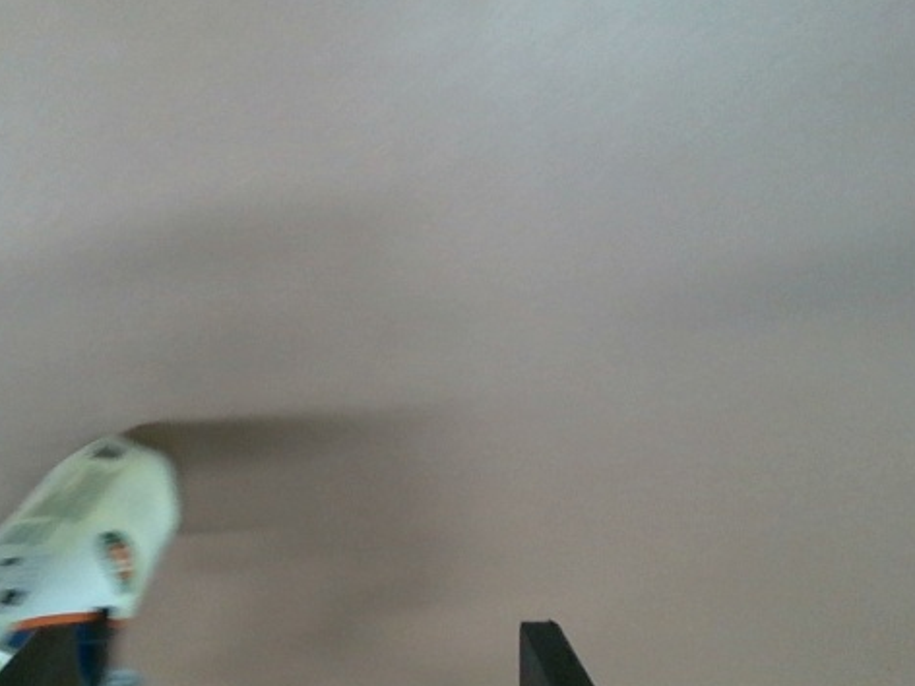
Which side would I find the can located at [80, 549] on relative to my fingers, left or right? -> Confirmed: left.
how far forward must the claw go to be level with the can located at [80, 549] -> Estimated 15.9 cm.
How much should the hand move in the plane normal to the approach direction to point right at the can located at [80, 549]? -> Move 10.5 cm left and 4.0 cm down.
